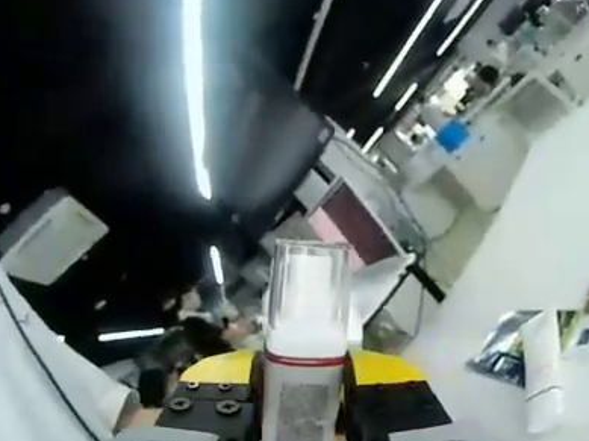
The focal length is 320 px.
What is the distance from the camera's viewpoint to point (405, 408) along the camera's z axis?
70 millimetres

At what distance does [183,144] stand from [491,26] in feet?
15.875

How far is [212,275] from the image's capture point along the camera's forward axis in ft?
15.931

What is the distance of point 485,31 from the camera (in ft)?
12.451

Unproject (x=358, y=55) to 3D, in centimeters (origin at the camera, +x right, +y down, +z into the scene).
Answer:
(89.3, -235.0, 407.8)

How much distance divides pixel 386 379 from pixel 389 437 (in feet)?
0.098

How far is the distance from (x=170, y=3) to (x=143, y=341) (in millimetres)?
4452

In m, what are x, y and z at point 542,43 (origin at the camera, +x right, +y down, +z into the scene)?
(3.208, -2.281, 2.734)

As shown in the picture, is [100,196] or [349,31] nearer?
[100,196]

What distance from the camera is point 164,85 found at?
7.524 feet

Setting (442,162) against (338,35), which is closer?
(442,162)

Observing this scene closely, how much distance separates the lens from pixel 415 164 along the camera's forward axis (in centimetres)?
347.5

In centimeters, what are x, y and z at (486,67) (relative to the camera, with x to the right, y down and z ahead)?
(301.0, -239.2, 395.8)

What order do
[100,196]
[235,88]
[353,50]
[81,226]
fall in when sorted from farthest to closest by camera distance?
1. [353,50]
2. [100,196]
3. [81,226]
4. [235,88]

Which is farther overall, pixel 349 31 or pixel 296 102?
pixel 349 31

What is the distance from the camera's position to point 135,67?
197.0 centimetres

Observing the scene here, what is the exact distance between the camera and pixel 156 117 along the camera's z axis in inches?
98.56

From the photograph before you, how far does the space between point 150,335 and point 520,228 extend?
494.1cm

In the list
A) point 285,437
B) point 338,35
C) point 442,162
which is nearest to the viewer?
point 285,437

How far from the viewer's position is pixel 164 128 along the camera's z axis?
8.690ft

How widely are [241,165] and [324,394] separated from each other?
845 millimetres

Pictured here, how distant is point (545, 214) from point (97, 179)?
308.4cm

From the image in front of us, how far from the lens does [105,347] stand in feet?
13.070
